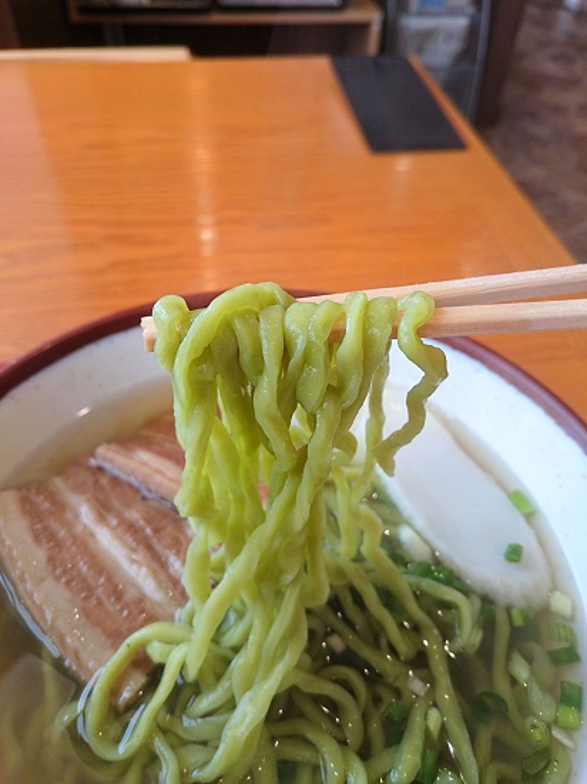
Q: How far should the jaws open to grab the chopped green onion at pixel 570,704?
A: 0.6 centimetres.
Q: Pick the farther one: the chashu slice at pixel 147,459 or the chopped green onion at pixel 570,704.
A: The chashu slice.
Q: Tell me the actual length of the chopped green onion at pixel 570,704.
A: 1.3 centimetres.
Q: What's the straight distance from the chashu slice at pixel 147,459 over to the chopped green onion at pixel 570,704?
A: 15.1 centimetres.
